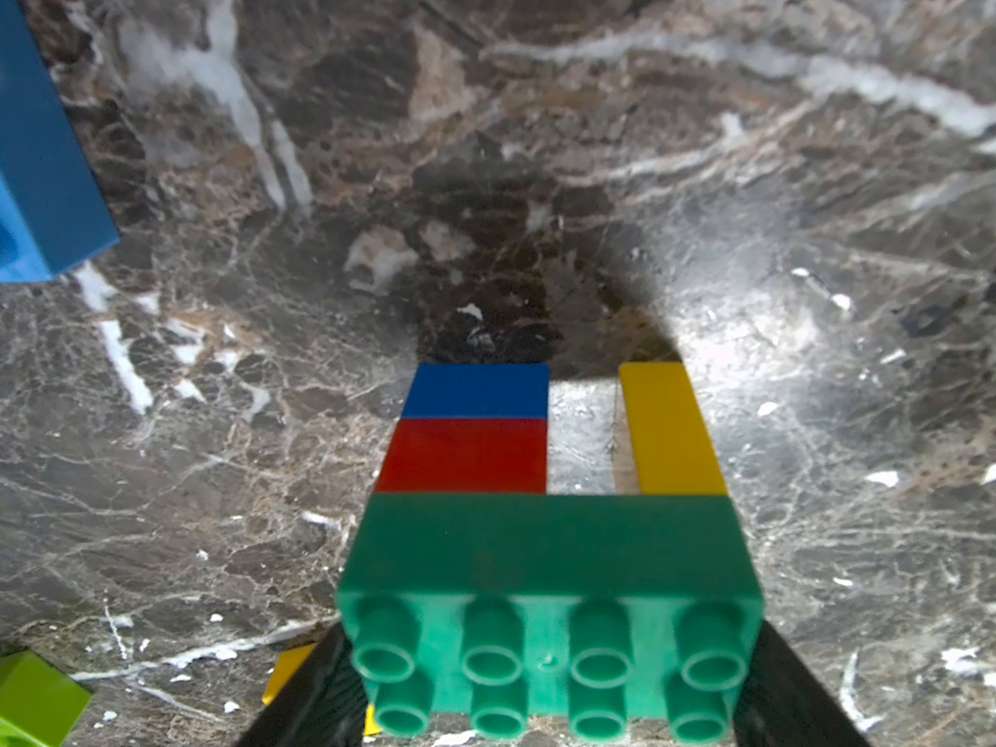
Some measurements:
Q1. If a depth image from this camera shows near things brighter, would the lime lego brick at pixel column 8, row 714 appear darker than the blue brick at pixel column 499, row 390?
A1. yes

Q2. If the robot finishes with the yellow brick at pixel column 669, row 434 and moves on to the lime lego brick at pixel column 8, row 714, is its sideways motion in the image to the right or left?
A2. left

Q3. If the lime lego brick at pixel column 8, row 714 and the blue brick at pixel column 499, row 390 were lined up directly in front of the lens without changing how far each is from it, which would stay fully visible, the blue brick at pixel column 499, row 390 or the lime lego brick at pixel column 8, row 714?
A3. the blue brick

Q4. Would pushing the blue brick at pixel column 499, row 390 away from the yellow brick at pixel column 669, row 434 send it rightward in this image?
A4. no

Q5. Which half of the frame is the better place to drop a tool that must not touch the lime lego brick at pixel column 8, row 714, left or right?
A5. right

